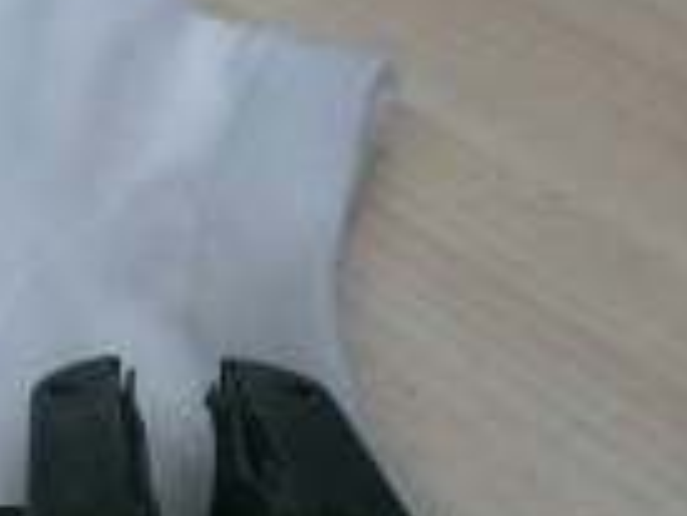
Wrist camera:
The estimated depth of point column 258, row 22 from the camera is 147 millimetres.
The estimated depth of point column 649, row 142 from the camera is 144 millimetres.
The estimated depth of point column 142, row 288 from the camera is 107 millimetres.
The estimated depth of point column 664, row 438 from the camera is 125 millimetres.
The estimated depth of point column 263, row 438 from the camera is 84 millimetres.
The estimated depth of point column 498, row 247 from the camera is 134 millimetres.
